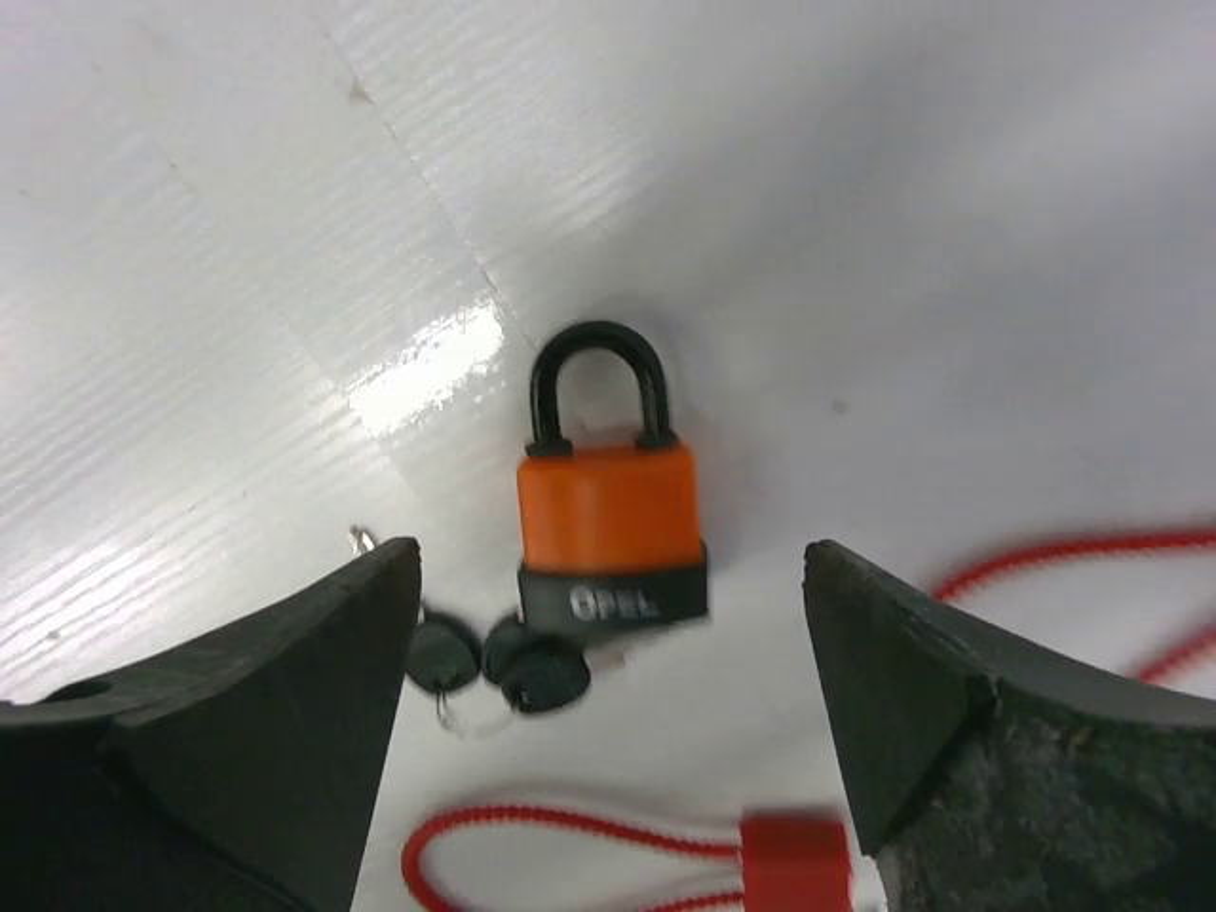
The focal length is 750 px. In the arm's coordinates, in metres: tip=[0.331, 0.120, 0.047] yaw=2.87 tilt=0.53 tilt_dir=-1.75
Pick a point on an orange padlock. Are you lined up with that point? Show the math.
Orange padlock: at (608, 510)
Spot straight below the gripper: (617, 518)
Offset right in the picture ≈ -0.002 m
Offset up in the picture ≈ 0.001 m
Picture right, in the arm's axes = (cos(yaw), sin(yaw)) = (cos(2.87), sin(2.87)) = (-0.963, 0.268)
Picture up, in the arm's axes = (-sin(yaw), cos(yaw)) = (-0.268, -0.963)
Move = offset right × picture right + offset up × picture up = -0.002 × (-0.963, 0.268) + 0.001 × (-0.268, -0.963) = (0.002, -0.001) m
New position = tip + move = (0.331, 0.120) + (0.002, -0.001) = (0.333, 0.119) m
Distance to move = √(0.002² + (-0.001)²) = 0.002 m
Lined up (within 0.02 m)? 0.002 < 0.02, so yes
